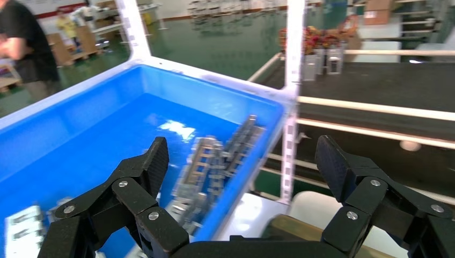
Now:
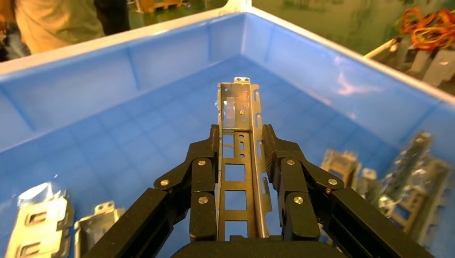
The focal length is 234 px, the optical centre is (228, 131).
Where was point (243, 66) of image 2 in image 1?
[148, 101]
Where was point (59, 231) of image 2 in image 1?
[38, 220]
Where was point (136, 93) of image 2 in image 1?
[70, 136]
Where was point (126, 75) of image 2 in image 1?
[60, 125]
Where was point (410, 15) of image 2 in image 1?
[282, 33]
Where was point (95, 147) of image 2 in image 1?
[48, 176]
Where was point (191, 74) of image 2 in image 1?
[109, 114]
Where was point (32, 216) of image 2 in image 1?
[15, 219]
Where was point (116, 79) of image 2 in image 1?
[53, 129]
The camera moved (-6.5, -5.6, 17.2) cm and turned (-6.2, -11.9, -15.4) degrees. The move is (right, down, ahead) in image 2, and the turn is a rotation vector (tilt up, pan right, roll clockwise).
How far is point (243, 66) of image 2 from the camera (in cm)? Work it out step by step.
Same point in image 1: (148, 101)
Lens distortion: small
With the camera's turn undone = (148, 101) rotated by (6.2, 11.9, 15.4) degrees = (211, 63)
Parallax in x = 211 - 243 = -32 px
Pixels from centre = 211 - 228 = -17 px
Depth = (focal length * move right - pixels from centre * move ahead) / parallax = (234 * (-6.5) - (-17) * 17.2) / (-32) = (-1521 - (-292.4)) / (-32) = -1228.6 / (-32) = 38.4 cm
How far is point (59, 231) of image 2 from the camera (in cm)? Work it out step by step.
Same point in image 1: (38, 220)
Lens distortion: small
With the camera's turn undone = (38, 220) rotated by (6.2, 11.9, 15.4) degrees = (100, 144)
Parallax in y = 144 - 231 = -87 px
Pixels from centre = 144 - 131 = 13 px
Depth = (focal length * move down - pixels from centre * move ahead) / parallax = (234 * (-5.6) - 13 * 17.2) / (-87) = (-1310.4 - 223.6) / (-87) = -1534 / (-87) = 17.6 cm
